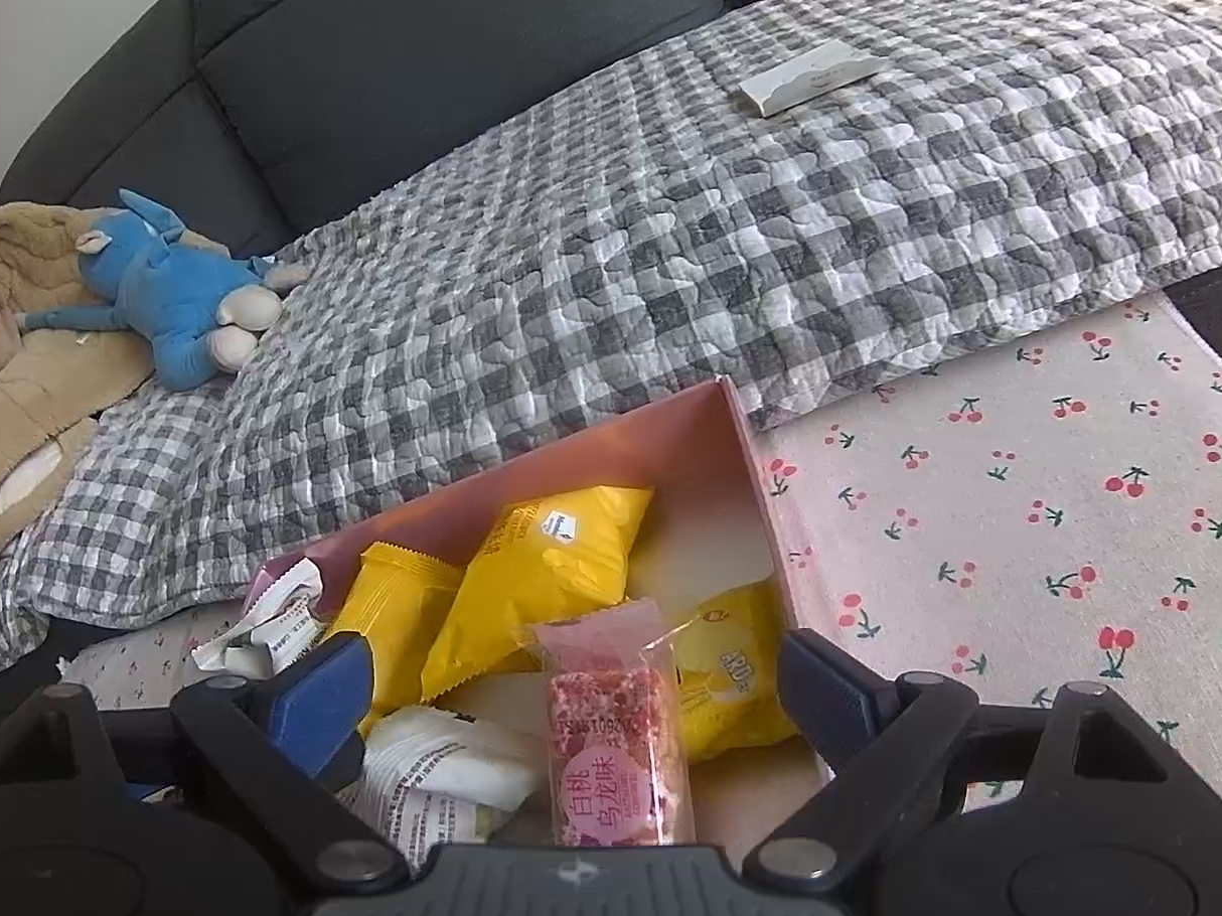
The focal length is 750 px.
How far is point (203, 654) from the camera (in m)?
0.30
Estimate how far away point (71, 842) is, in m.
0.05
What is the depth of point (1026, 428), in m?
0.25
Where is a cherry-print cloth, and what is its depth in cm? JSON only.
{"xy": [1083, 549], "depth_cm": 20.5}
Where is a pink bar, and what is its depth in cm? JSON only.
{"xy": [615, 740], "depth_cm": 19.1}
